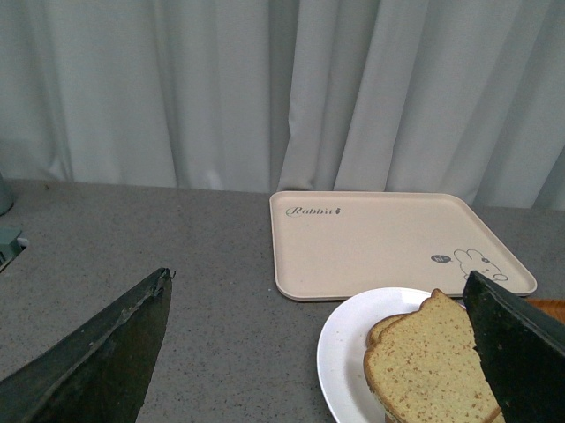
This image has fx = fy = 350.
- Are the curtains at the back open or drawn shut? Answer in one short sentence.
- The curtains are drawn shut.
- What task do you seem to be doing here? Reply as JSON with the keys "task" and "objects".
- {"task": "handling sliced bread, perhaps moving it between the plate and the cutting board", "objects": ["bread slices", "plate", "cutting board"]}
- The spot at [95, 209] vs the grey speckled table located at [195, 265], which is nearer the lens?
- the grey speckled table located at [195, 265]
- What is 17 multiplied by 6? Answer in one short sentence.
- 17 multiplied by 6 is 102.
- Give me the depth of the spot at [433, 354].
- 0.330 m
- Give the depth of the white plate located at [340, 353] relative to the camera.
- 0.374 m
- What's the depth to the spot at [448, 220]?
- 0.654 m
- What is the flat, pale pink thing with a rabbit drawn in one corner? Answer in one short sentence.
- It looks like a cutting board.
